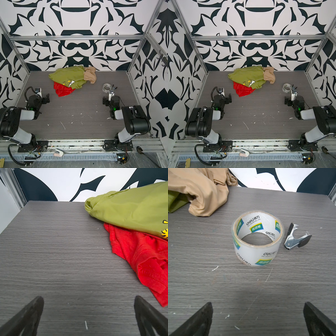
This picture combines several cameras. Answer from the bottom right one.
- What planar nudge makes the fingers point straight at the staple remover at [289, 242]?
- Translate 2.5 in to the right and 0.7 in up.
- Tell me the up/down offset of the tape roll at [257, 237] relative to the end effector's line of sight in the wrist image.
- About 0.9 in up.
- How far forward along the approach axis does the tape roll at [257, 237] sit relative to the gripper's fingertips?
- The tape roll at [257, 237] is 5.4 in ahead.
